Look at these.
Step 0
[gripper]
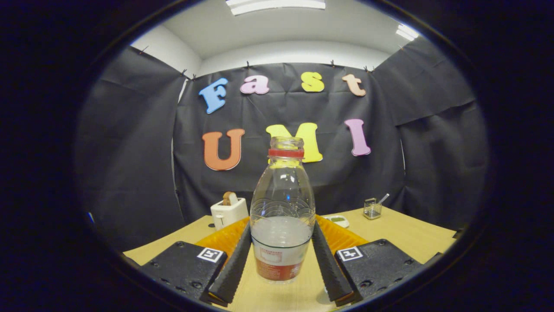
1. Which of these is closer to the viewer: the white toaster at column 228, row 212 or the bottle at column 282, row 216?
The bottle, it seems.
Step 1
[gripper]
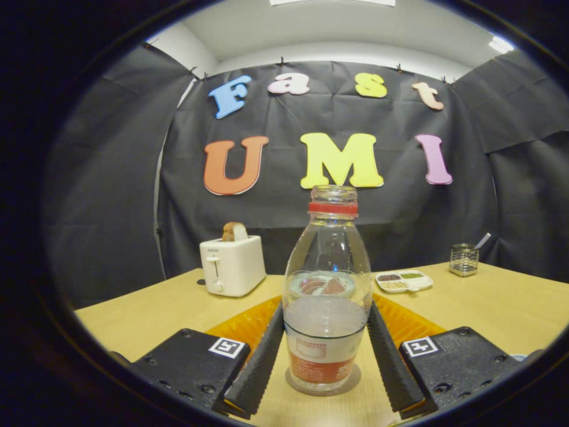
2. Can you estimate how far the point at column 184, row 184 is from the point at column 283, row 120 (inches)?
~22.5 inches
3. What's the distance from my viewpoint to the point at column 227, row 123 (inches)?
Depth: 34.3 inches.
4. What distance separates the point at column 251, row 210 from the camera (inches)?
The point at column 251, row 210 sits about 30.3 inches away.
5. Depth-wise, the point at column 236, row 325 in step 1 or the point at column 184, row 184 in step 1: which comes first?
The point at column 236, row 325 in step 1 is nearer the lens.
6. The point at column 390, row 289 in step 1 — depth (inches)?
Roughly 15.2 inches from the viewpoint.
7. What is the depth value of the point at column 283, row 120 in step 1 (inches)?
32.4 inches, roughly.
